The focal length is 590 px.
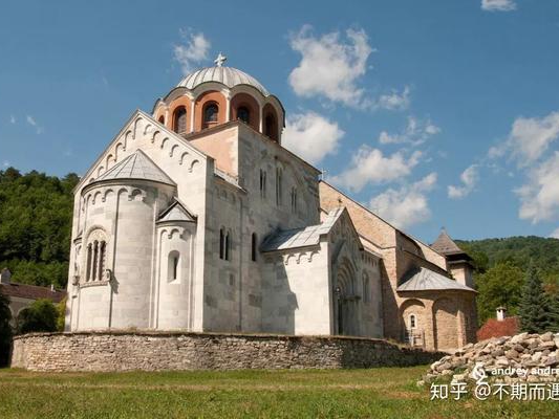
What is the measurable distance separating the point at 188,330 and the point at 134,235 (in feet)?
14.9

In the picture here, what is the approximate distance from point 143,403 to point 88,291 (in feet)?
45.8

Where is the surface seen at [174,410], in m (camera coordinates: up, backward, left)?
(-3.52, -10.27, 1.84)

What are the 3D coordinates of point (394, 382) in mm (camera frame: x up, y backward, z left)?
(-4685, -15964, -3112)

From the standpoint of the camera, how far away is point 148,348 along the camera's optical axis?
66.3 ft

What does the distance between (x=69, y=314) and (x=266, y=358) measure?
32.8ft

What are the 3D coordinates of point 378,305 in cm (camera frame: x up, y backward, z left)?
(-578, -3561, -593)

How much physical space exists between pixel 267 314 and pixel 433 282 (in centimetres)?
1273

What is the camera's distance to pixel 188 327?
23876 mm

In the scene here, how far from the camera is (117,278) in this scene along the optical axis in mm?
23843

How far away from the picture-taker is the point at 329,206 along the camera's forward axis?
41.6 m

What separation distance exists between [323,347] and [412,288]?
549 inches

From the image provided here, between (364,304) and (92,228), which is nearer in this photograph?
(92,228)

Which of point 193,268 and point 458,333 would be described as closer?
point 193,268

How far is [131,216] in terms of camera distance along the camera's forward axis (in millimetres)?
24664

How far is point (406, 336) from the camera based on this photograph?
35.4 m

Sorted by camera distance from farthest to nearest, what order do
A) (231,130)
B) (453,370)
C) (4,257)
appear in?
(4,257)
(231,130)
(453,370)

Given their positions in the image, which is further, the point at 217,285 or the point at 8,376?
the point at 217,285

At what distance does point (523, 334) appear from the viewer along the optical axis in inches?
586

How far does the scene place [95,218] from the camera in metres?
24.8

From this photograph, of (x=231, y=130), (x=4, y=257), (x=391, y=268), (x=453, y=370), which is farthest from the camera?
(x=4, y=257)

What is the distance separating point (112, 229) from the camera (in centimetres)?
2435

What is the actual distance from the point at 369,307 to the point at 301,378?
1641 centimetres
